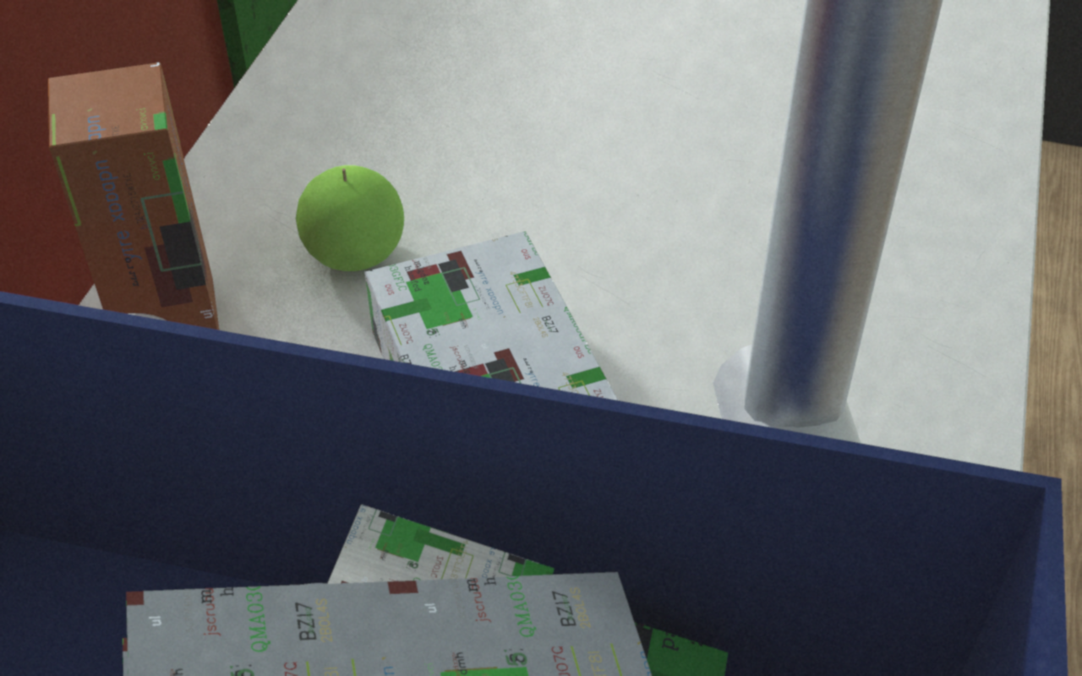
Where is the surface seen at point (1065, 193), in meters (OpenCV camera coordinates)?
(0.929, -0.255, 2.435)

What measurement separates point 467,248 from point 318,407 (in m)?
0.281

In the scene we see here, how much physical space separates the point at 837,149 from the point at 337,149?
58.2 centimetres

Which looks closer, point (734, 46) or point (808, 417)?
point (808, 417)

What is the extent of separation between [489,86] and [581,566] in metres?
0.550

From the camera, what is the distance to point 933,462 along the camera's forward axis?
0.615 m

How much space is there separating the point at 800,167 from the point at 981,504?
0.570 ft

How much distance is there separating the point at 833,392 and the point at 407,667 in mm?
292

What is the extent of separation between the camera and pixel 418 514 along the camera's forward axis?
2.405 ft

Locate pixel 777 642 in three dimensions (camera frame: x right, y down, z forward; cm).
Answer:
(12.8, 16.5, 74.4)

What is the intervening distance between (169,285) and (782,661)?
0.460 m

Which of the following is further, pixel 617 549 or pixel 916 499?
pixel 617 549

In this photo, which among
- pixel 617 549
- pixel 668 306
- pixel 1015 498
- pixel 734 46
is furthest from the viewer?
pixel 734 46

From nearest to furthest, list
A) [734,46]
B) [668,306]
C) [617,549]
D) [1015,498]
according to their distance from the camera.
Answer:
[1015,498] → [617,549] → [668,306] → [734,46]

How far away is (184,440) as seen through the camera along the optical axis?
73.3 cm

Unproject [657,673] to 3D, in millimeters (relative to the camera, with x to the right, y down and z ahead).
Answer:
(60, 172, 706)

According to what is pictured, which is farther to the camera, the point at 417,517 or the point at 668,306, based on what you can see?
the point at 668,306

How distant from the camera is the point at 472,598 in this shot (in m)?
0.598

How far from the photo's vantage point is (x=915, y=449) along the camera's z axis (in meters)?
0.900

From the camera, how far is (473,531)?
28.85 inches

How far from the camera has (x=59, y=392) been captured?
72.8cm

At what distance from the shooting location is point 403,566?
63.2 cm

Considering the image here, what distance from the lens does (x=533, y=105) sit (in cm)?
114.8
